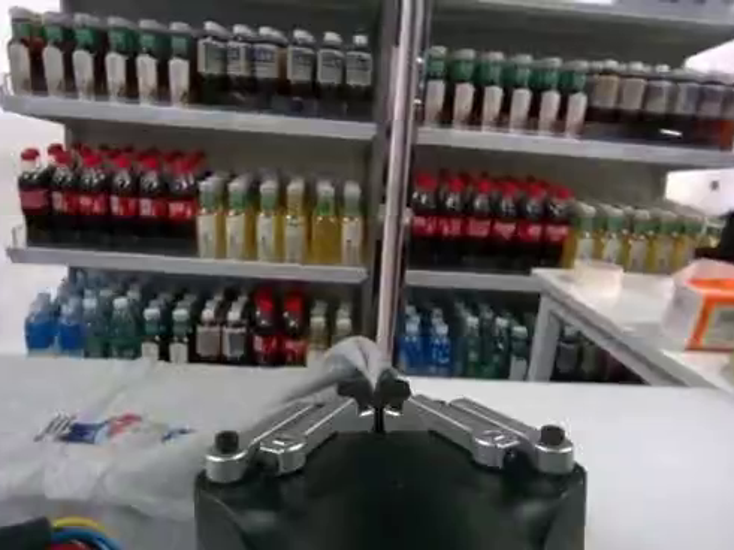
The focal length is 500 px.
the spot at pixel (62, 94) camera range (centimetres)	118.1
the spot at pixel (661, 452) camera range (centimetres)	44.2
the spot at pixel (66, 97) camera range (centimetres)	117.9
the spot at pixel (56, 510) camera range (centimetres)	30.5
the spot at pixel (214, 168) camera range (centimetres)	152.4
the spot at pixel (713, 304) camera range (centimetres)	69.3
